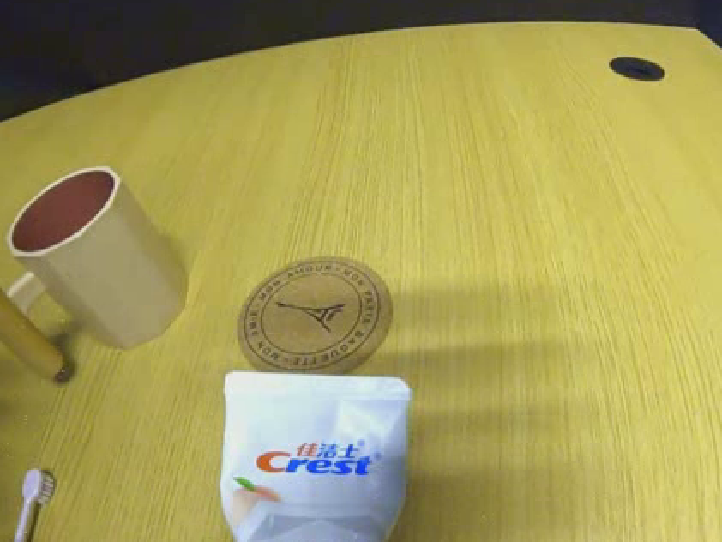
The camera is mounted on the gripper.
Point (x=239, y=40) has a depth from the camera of 60.0 cm.
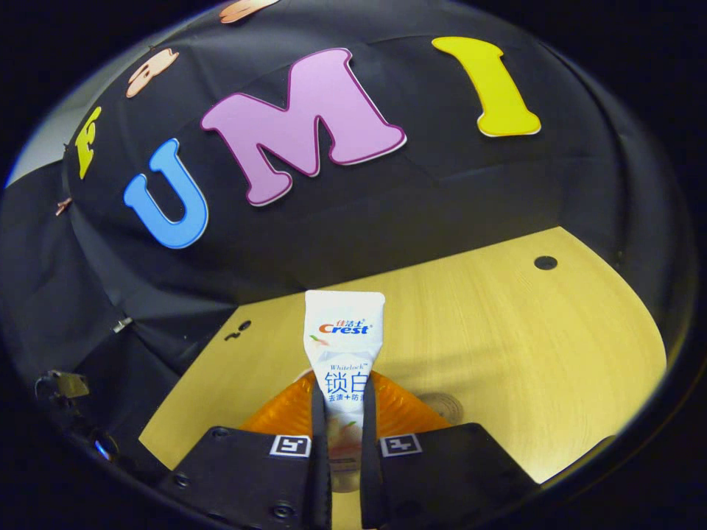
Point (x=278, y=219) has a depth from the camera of 52.9 cm.
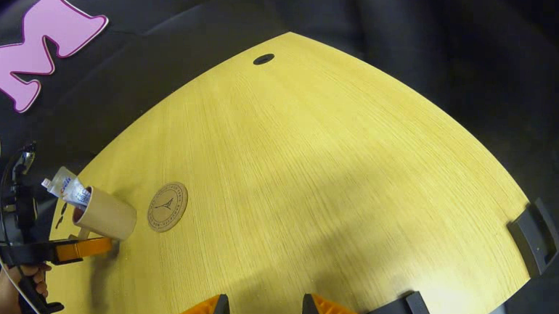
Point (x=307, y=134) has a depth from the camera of 31.4 cm.
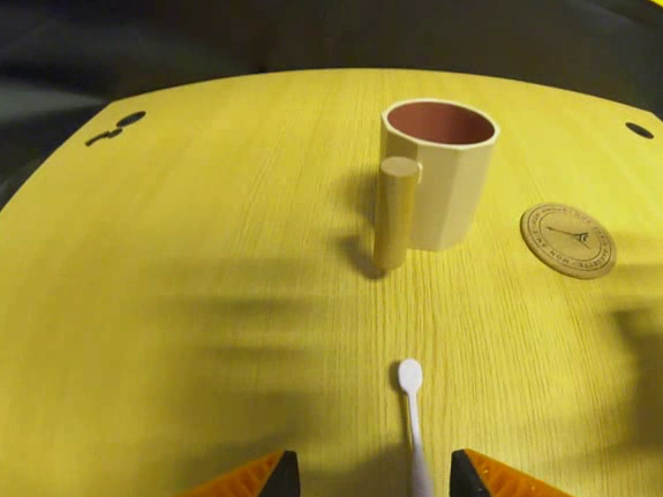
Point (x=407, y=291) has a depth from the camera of 24.7 cm.
